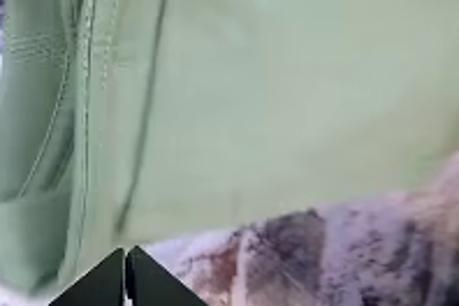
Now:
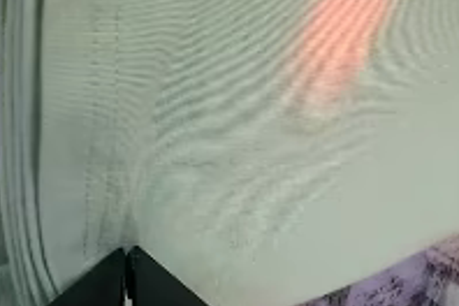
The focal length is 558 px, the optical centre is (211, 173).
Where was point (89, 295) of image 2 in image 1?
on the gripper
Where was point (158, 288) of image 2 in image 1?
on the gripper
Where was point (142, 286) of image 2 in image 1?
on the gripper
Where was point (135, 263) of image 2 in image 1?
on the gripper
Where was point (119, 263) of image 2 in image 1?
on the gripper
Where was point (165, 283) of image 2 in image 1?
on the gripper
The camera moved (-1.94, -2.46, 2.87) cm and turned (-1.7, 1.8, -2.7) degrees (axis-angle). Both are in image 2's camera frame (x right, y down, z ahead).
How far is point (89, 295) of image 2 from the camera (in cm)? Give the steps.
In image 1: it moves with the camera, so can't triangulate
Estimated depth ≈ 12.5 cm
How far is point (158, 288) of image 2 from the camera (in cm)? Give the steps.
In image 1: it moves with the camera, so can't triangulate
Estimated depth ≈ 13.0 cm
